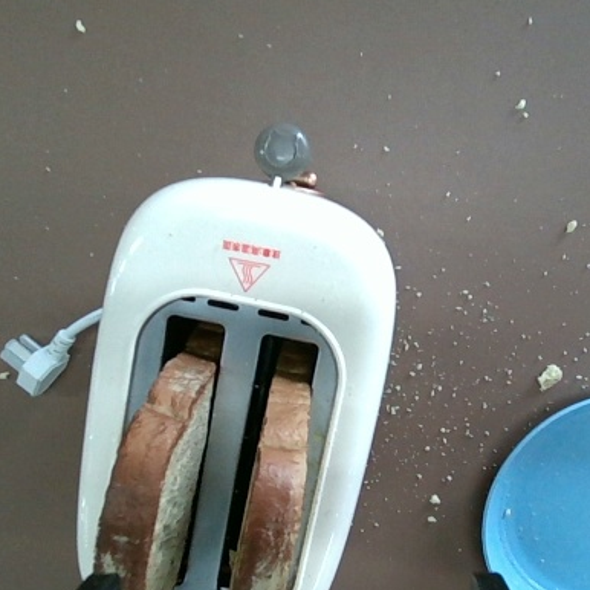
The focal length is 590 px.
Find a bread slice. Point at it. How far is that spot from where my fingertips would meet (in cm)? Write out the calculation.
Where the fingertips would meet: pixel (298, 585), depth ~ 16.4 cm
Bread slice: pixel (274, 506), depth ~ 19.6 cm
Ahead = object depth - fingertip depth = 19.6 - 16.4 = 3.2 cm
Right of the fingertips ~ -1.0 cm
Down from the fingertips ~ -1.4 cm
Total distance = sqrt(ahead**2 + right**2 + down**2) = sqrt(3.2**2 + (-1.0)**2 + (-1.4)**2) = 3.6 cm
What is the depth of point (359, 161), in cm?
39.1
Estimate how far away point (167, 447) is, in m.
0.20
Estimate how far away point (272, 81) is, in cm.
38.0
